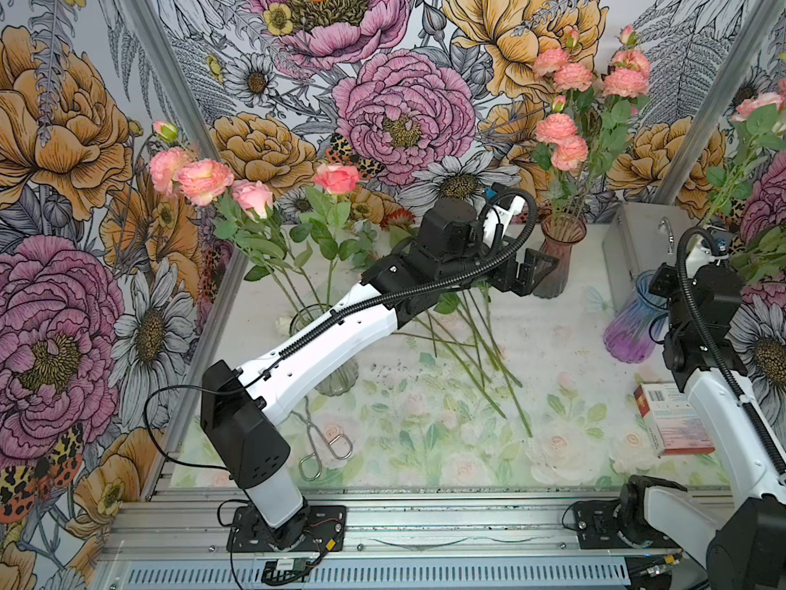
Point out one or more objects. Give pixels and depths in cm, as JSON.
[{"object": "dark pink glass vase", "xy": [561, 230], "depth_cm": 98.3}, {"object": "grey metal box", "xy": [638, 238], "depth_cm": 100.1}]
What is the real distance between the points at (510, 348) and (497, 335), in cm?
4.4
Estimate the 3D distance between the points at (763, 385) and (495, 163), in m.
0.76
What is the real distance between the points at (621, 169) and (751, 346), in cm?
51.6
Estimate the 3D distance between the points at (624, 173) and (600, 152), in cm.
34.9
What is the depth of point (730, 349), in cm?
58.6
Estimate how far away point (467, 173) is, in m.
1.14
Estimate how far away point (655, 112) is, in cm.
101.3
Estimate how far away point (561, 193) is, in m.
0.90
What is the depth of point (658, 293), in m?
0.74
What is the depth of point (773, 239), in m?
0.72
